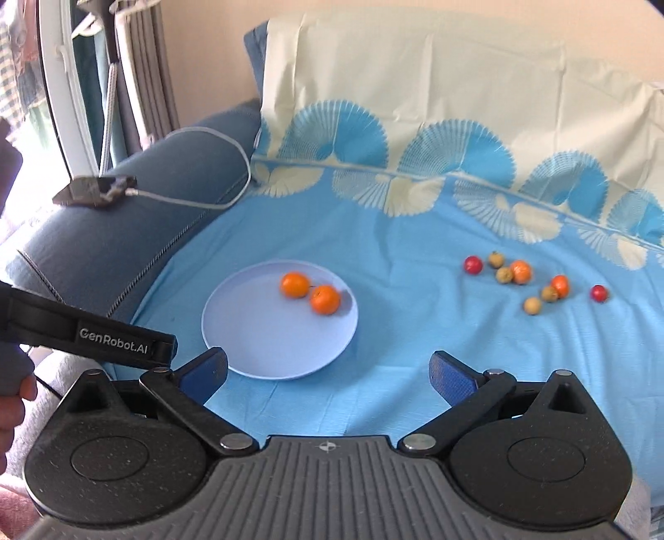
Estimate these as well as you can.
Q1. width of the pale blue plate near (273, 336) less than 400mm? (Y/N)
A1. Y

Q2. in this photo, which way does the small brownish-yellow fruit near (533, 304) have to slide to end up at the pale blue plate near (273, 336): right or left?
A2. Left

